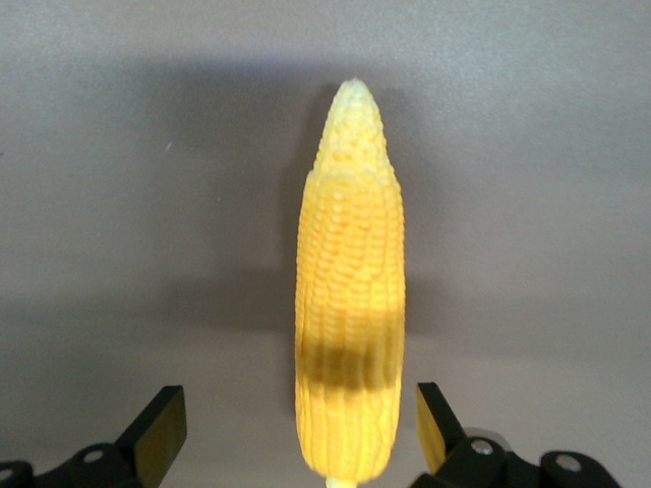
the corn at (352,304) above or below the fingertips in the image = above
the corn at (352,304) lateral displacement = 0.02 m to the right
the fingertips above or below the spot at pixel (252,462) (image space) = above
